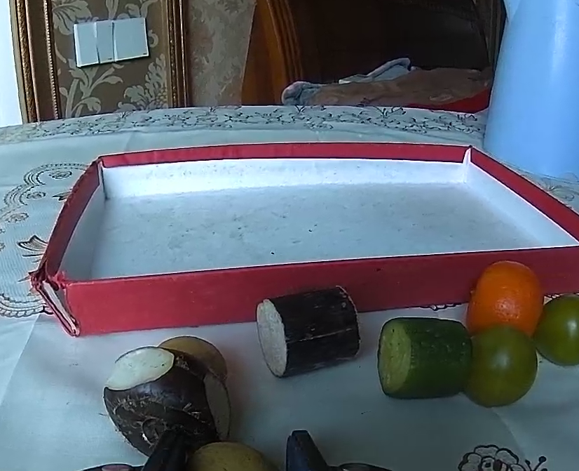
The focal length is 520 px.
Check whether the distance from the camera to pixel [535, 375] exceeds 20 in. No.
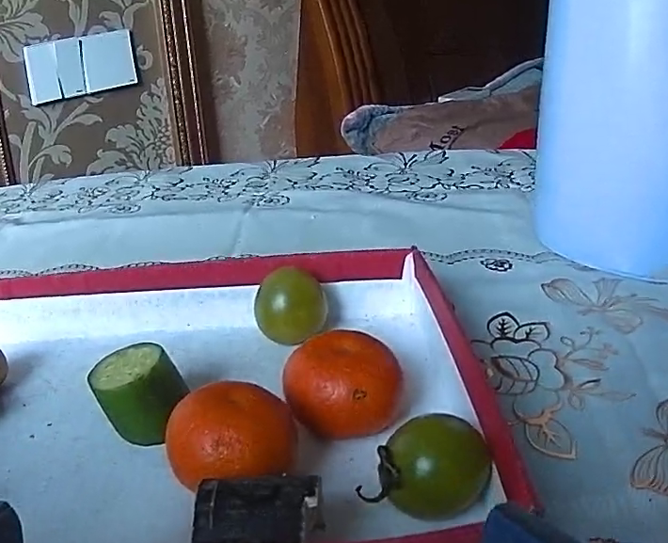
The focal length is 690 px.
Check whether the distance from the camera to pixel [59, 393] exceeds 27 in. No.
